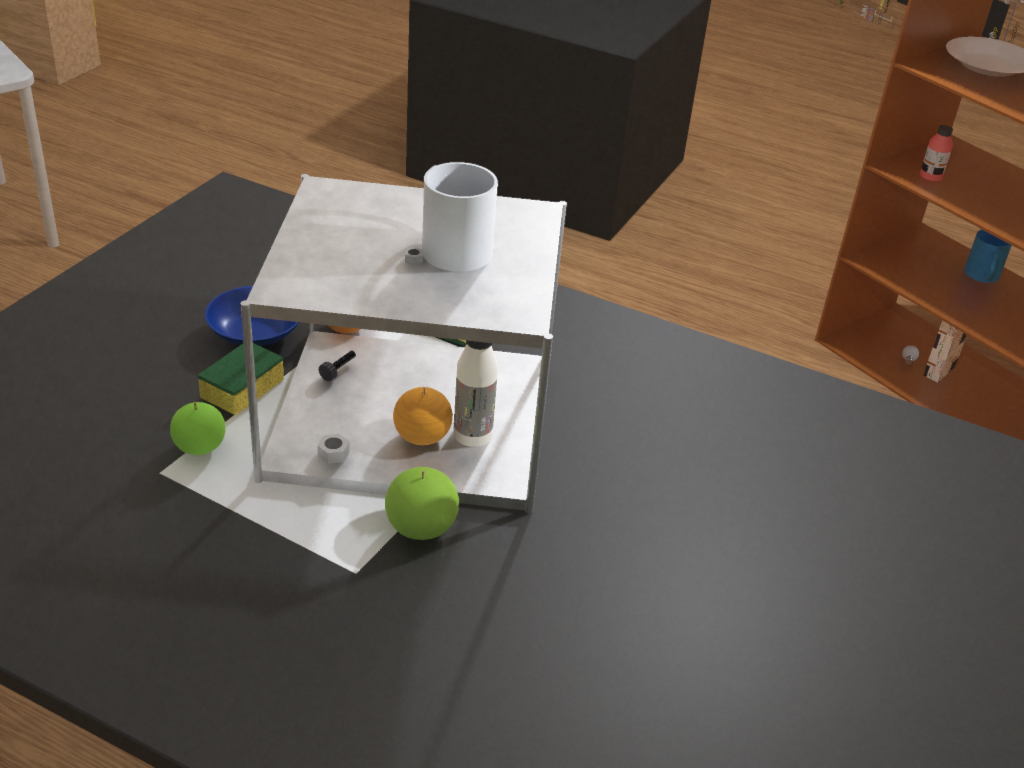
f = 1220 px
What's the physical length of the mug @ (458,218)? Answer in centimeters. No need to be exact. Approximately 12 centimetres
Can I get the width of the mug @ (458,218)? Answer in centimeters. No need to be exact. Approximately 8 centimetres
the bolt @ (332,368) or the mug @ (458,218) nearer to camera The mug
